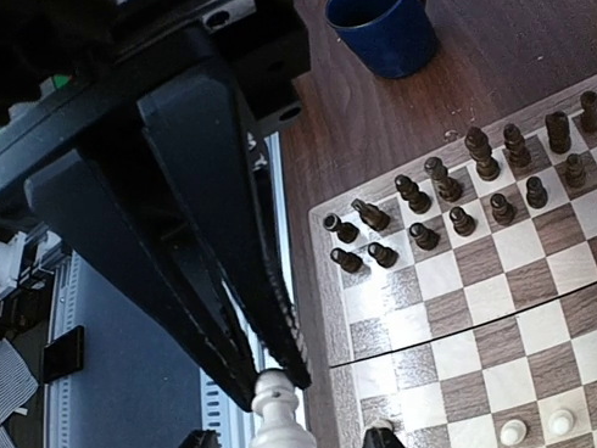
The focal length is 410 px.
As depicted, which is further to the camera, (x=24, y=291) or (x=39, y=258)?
(x=24, y=291)

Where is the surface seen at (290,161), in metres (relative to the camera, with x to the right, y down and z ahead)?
(-0.008, -0.068, 0.447)

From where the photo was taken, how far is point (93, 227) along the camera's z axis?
82 millimetres

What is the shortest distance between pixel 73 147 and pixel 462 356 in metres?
0.254

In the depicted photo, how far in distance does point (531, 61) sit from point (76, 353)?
0.708 metres

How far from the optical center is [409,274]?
29.5cm

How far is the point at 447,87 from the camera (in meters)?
0.358

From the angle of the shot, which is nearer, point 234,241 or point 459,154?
point 234,241

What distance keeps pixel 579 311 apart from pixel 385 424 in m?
0.150

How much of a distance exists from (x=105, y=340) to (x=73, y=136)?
0.553 metres

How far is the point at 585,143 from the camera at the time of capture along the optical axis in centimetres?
24.3

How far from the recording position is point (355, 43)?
0.356 meters

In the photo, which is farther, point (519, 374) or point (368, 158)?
point (368, 158)

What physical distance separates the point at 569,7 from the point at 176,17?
0.394m

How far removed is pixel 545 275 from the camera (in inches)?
9.25

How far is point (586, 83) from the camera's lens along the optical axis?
0.253m

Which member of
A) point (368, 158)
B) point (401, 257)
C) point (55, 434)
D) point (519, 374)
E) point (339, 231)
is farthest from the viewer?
point (55, 434)

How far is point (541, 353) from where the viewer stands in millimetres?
220

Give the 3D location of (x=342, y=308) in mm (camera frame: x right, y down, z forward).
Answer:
(35, 66, 318)

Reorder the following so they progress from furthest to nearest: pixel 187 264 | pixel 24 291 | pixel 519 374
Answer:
1. pixel 24 291
2. pixel 519 374
3. pixel 187 264

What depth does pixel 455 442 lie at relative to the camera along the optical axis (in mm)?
231

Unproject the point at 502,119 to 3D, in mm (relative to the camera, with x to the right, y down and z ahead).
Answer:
(159, -81, 290)

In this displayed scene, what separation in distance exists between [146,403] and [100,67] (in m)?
0.465
